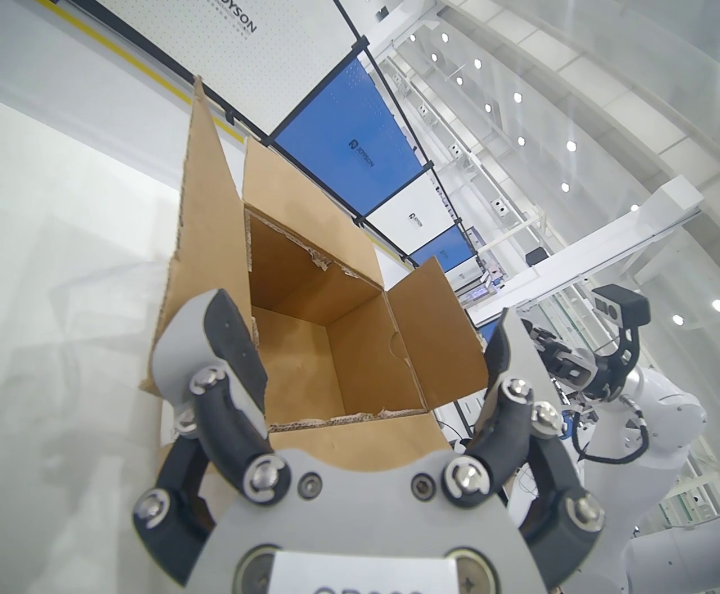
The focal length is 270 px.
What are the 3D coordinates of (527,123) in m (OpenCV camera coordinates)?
(3.562, -3.857, 5.730)

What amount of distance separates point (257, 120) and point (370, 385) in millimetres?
2436

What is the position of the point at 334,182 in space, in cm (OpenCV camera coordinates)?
(-33.4, -123.2, 286.8)

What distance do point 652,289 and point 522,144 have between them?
4.33m

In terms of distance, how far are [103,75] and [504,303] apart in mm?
6541

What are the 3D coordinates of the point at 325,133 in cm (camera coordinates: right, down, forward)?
(-36.2, -147.1, 236.9)

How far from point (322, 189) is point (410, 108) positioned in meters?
5.01

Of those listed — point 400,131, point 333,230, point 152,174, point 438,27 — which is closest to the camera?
point 333,230

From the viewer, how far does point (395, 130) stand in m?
2.54

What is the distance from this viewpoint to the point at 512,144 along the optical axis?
6.23 m

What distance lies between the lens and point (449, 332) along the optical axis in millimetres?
415

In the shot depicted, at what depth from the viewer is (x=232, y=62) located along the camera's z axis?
5.636 feet

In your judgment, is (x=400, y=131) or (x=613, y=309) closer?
(x=613, y=309)

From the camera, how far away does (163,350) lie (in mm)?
79

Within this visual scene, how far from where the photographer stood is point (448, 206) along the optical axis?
145.81 inches

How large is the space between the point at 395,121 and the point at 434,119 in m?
4.78

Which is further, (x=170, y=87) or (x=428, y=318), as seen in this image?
(x=170, y=87)

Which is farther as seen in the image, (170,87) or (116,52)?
(170,87)

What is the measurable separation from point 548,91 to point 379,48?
366.6 centimetres

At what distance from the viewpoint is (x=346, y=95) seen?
84.30 inches

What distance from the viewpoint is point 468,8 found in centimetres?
543.9

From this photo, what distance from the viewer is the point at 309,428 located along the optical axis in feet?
0.69

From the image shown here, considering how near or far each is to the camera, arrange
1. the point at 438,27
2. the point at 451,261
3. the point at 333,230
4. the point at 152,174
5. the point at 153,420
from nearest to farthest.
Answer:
the point at 153,420 < the point at 333,230 < the point at 152,174 < the point at 451,261 < the point at 438,27
